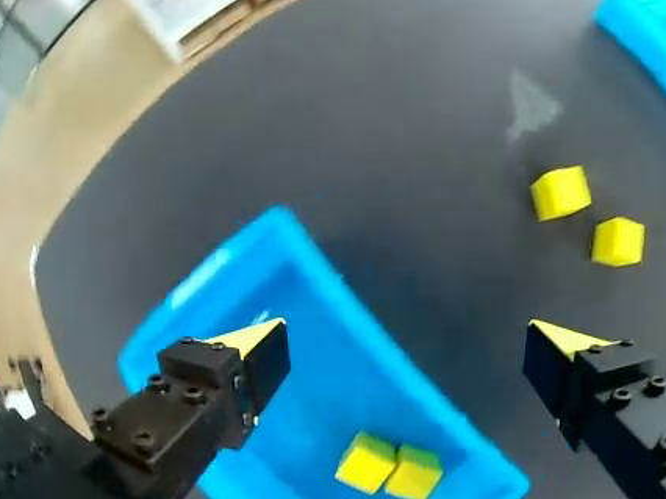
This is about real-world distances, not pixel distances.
Straight-line distance, point (230,459) to point (299,272): 7 inches.
The front-to-back separation from point (477,443) back to point (310,288) is 4 inches.
In the real scene, point (477,443) and point (310,288) are separated by 6 inches, point to point.
The real-world distance between point (457,3) and point (174,110) is approximately 12 inches.
